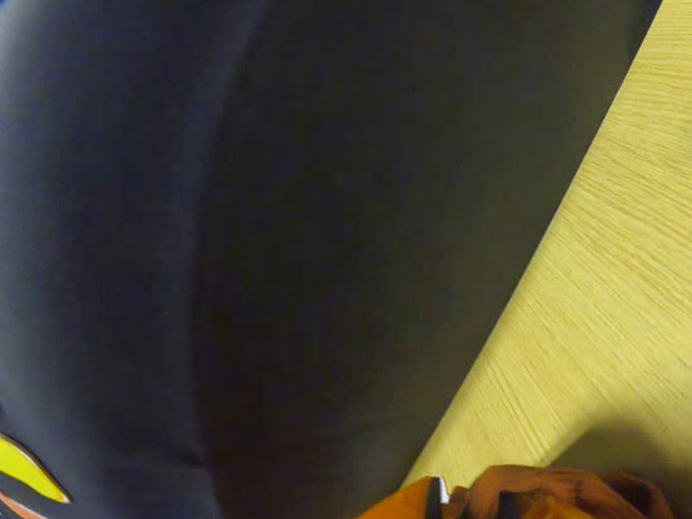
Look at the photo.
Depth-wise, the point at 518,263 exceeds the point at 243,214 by 6.0 cm.
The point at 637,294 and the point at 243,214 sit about 17.7 cm from each other.
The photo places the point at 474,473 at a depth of 24.4 cm.
